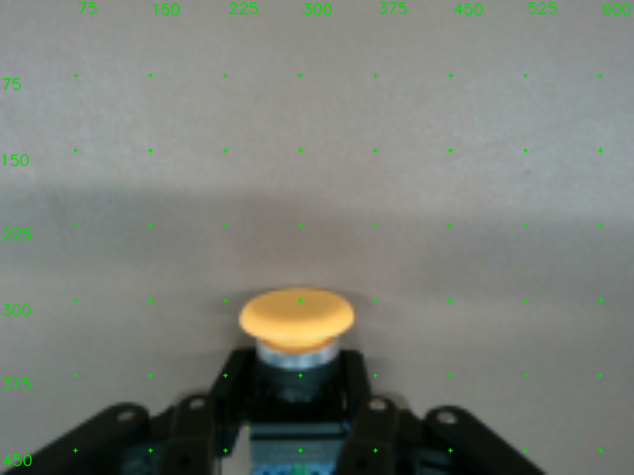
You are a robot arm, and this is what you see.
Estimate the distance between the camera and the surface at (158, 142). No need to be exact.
5 in
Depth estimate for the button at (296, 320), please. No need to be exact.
5 in
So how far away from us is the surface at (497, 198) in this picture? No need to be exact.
6 in
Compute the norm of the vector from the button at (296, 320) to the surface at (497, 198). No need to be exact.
3 in
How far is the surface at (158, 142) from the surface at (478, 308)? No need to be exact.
5 in
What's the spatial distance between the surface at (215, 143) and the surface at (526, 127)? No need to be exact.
4 in
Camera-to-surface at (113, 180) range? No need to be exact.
6 in
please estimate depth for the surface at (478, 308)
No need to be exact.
6 in
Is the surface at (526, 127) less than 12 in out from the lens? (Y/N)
Y
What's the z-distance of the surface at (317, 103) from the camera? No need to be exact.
5 in
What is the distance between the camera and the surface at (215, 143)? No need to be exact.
5 in
